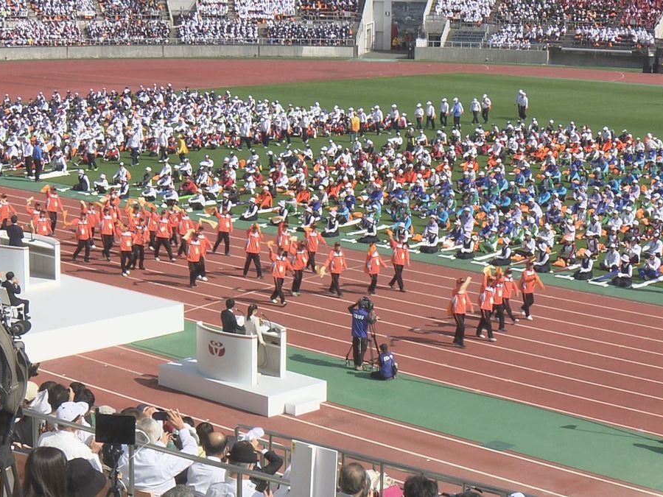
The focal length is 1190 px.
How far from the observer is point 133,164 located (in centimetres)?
3714

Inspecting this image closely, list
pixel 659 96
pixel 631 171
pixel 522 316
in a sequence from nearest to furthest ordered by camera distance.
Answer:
1. pixel 522 316
2. pixel 631 171
3. pixel 659 96

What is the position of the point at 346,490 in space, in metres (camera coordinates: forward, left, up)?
(7.48, -0.09, -1.52)

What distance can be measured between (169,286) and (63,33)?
50.1m

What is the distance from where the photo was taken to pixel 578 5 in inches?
2865

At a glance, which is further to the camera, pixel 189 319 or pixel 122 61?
pixel 122 61

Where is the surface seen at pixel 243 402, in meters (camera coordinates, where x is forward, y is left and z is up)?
(16.58, 1.23, -2.15)

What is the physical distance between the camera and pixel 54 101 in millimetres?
45750

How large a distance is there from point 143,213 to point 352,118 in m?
18.1

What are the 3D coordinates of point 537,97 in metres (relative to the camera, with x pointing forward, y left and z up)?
(54.53, -9.37, 6.88)

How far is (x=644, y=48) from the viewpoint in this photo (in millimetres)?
66576

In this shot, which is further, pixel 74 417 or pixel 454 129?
pixel 454 129

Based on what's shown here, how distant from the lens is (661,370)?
19.0 meters

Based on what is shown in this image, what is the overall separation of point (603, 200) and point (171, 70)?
38.7 meters

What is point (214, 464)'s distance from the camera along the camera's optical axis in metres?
6.98

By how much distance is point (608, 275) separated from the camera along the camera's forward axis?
82.1 feet

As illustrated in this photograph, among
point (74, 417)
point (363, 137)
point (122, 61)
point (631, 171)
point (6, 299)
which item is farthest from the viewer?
point (122, 61)

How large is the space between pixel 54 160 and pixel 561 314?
18.9 meters

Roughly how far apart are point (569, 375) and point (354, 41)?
5804cm

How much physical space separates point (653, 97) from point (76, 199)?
104ft

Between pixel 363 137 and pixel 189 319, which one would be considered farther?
pixel 363 137

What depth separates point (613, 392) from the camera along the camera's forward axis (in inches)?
704

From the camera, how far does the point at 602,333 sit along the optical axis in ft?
68.7
